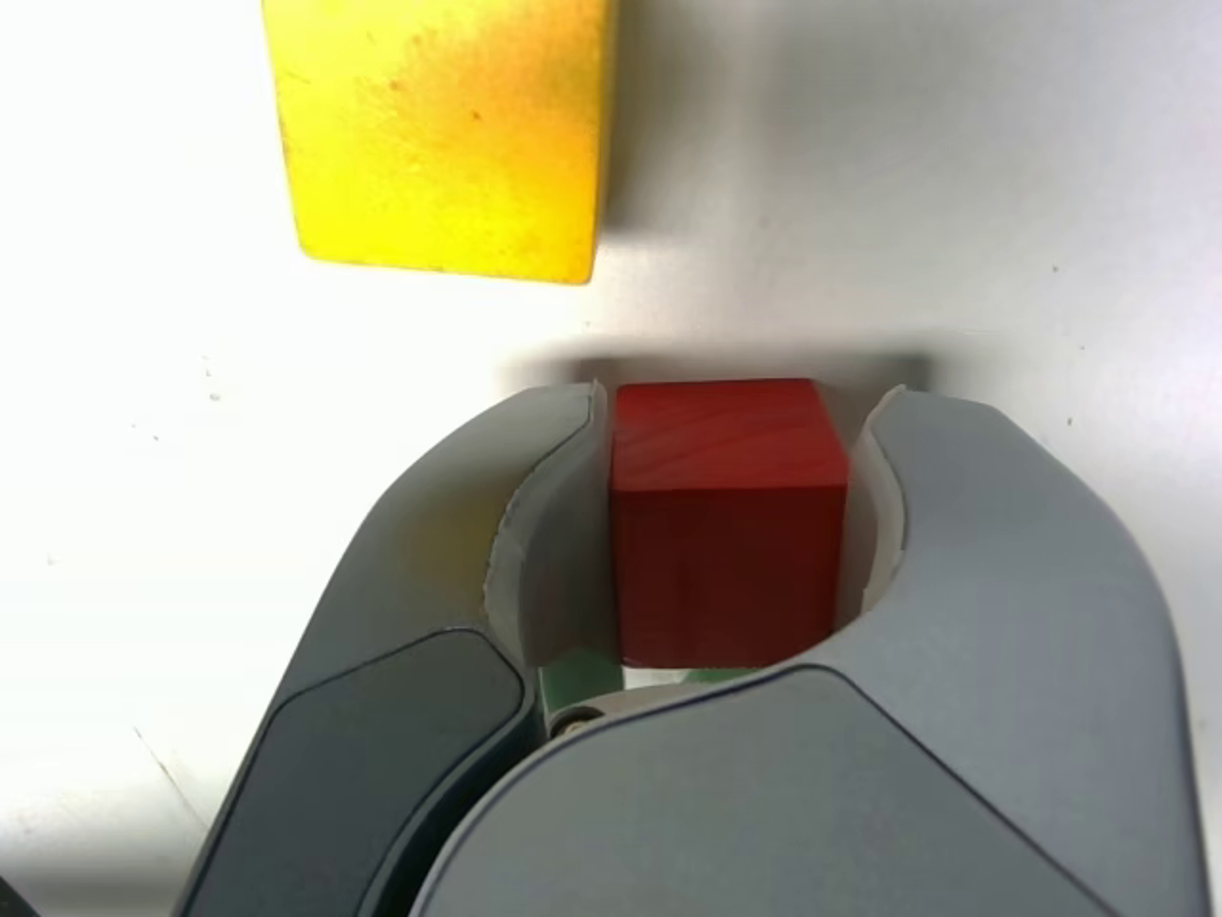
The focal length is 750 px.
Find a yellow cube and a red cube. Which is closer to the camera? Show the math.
Yellow cube: pixel (443, 123), depth: about 9.1 cm
Red cube: pixel (728, 469), depth: about 11.9 cm
Compare the depths: 9.1 < 11.9
Answer: yellow cube
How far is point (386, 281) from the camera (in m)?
0.144
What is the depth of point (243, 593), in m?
0.191
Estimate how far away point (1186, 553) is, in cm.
16.7
